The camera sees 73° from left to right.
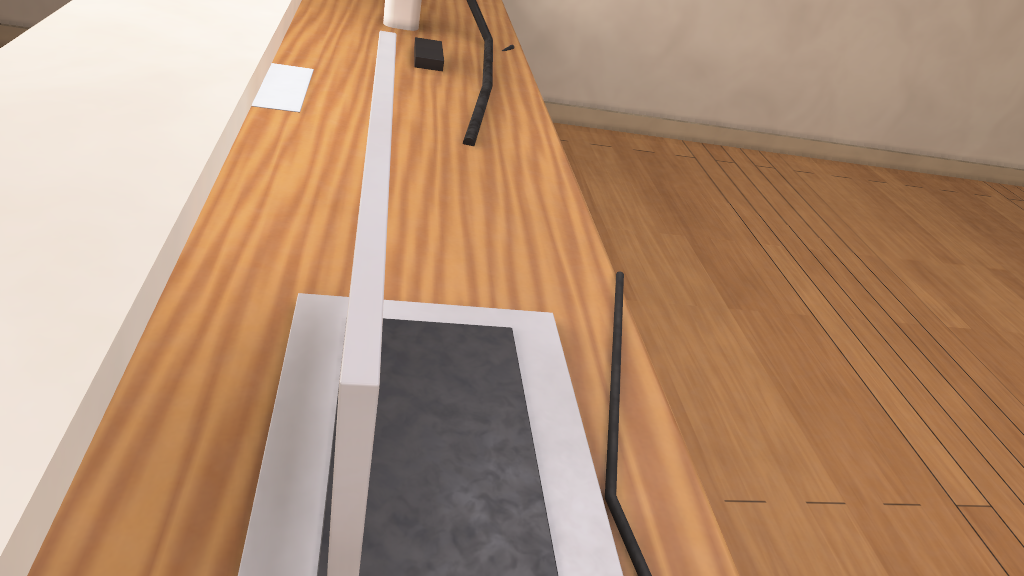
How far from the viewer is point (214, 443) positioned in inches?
38.55

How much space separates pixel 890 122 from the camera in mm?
4713

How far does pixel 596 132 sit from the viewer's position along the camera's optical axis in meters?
4.39

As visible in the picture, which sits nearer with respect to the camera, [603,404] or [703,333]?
[603,404]

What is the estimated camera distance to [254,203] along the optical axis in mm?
1505

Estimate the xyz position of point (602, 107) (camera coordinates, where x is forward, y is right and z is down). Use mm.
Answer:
(4399, 576, -1149)

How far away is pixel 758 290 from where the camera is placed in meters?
3.17

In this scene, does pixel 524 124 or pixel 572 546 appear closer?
pixel 572 546

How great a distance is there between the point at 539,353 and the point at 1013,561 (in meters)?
1.89

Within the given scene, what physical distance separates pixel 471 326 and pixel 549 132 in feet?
3.51

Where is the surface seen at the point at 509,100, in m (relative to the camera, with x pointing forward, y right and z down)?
(2.317, -0.008, -0.629)

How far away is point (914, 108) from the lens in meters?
4.67

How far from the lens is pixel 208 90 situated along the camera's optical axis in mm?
895

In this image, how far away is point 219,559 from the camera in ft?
2.77

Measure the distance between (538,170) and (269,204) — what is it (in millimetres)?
740

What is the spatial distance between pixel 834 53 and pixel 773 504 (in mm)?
3338

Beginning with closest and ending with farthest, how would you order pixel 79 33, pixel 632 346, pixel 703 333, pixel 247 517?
pixel 247 517 → pixel 79 33 → pixel 632 346 → pixel 703 333

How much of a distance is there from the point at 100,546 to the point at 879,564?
80.17 inches

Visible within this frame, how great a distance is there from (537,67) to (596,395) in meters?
3.35

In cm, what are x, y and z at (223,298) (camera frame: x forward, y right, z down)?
(123.4, -51.5, 1.9)

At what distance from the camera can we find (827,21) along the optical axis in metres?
4.24

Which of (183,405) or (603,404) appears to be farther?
(603,404)

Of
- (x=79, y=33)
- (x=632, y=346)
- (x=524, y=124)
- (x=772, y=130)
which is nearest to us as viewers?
(x=79, y=33)
